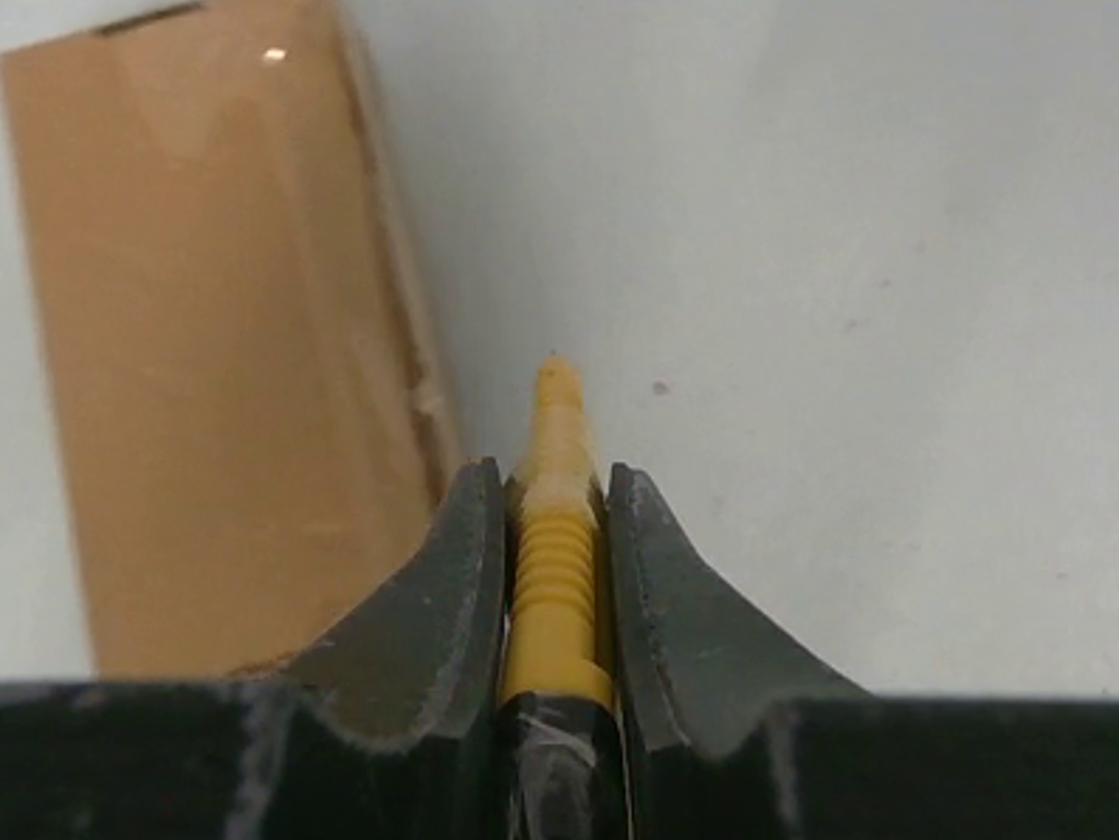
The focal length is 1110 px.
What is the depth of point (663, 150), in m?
0.332
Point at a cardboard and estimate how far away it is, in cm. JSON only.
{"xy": [243, 365], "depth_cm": 27.5}
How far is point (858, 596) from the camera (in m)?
0.302
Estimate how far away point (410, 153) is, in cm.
33.9
